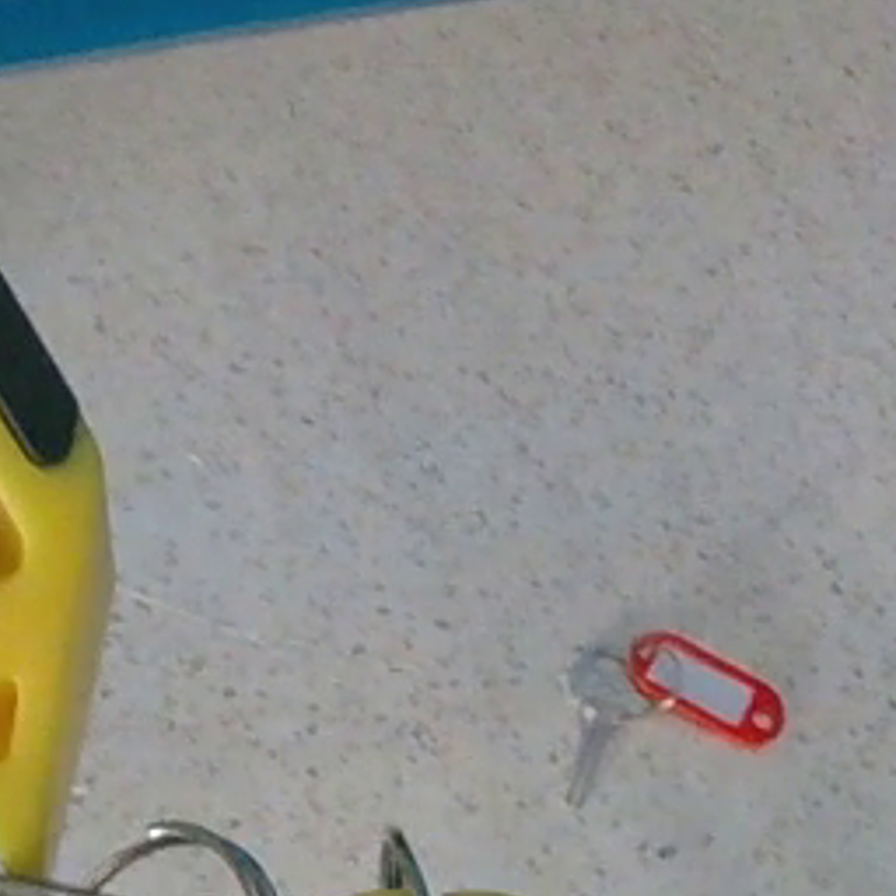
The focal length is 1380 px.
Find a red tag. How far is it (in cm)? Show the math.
Location: (691, 684)
Edges: (632, 652), (782, 727)
Apparent size = √((782 − 632)² + (727 − 652)²) = 168 px
Physical size ≈ 4.8 cm
Distance = focal length × physical size ÷ apparent size = 1380 × 4.8 ÷ 168 = 39.4 cm
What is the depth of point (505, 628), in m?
0.423
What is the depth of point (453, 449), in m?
0.464
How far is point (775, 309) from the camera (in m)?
0.503
